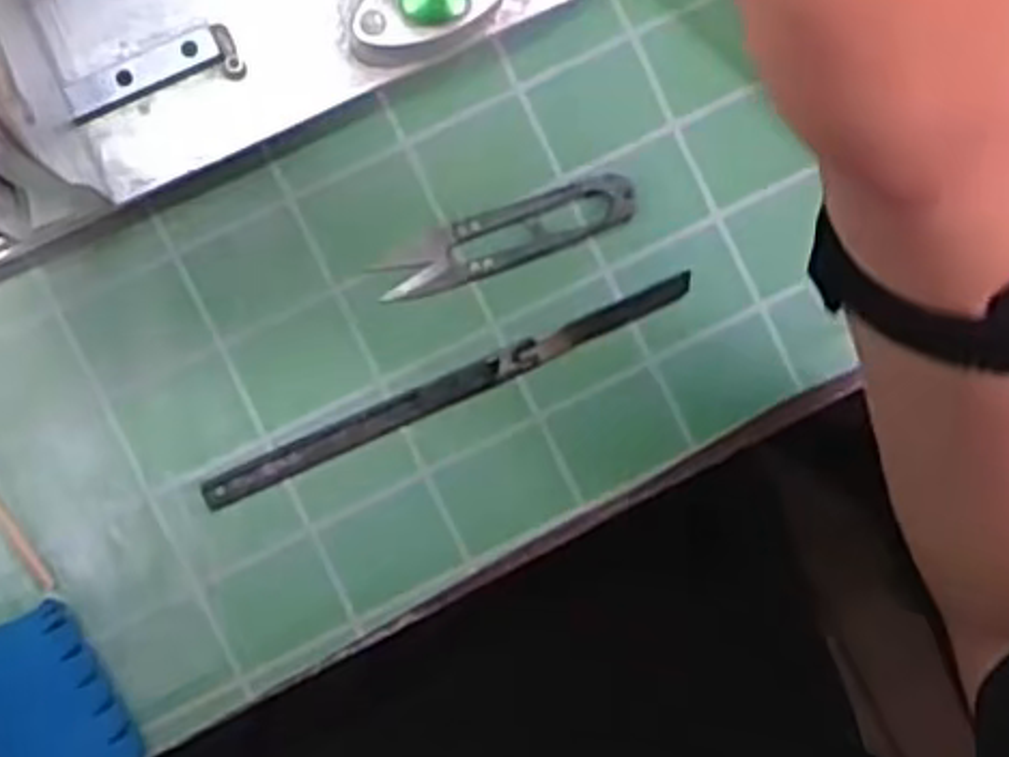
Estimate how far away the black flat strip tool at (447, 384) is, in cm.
45.8
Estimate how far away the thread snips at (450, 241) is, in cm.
45.6
